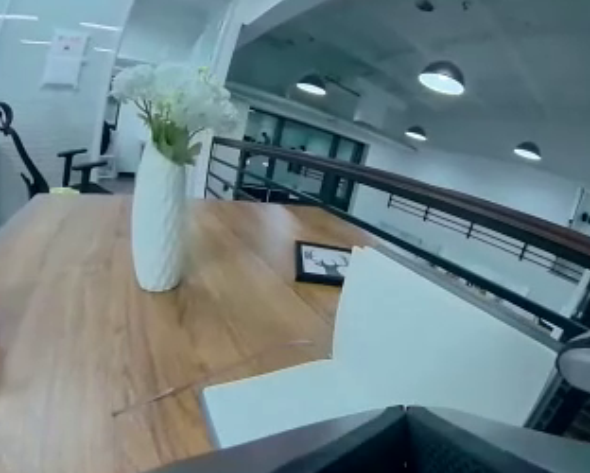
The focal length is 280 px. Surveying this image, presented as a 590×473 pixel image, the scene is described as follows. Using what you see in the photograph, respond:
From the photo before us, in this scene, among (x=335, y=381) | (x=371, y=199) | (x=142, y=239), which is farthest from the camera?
(x=371, y=199)

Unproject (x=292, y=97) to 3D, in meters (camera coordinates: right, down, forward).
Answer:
(-0.163, -2.727, 5.620)

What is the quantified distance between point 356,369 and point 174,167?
336 mm

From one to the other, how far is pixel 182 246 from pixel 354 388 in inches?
12.11

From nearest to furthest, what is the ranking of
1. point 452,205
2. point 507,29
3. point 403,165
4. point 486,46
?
point 452,205
point 507,29
point 486,46
point 403,165

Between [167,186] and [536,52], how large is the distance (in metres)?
4.28

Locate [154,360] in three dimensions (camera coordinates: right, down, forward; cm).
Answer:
(-15.5, 12.3, 29.3)

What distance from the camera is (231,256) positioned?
1.939 feet

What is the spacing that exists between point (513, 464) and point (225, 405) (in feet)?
0.83

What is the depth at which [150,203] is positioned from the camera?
38.5 cm

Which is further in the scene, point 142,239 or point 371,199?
point 371,199

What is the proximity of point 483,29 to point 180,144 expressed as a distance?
4.07 m

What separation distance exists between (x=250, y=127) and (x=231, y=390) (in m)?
6.38

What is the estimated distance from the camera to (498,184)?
4.42m

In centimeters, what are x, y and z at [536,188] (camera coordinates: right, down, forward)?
(428.1, -105.7, 398.9)

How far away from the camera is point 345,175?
131.2cm

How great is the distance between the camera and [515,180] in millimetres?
4234

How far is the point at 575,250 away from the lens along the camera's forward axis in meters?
0.46

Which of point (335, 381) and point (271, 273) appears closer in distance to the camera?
point (335, 381)

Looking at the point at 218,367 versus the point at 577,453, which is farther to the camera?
the point at 218,367

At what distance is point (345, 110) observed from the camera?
5.49 m

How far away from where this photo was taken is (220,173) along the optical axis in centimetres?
357.3

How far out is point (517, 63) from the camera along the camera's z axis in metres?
2.82
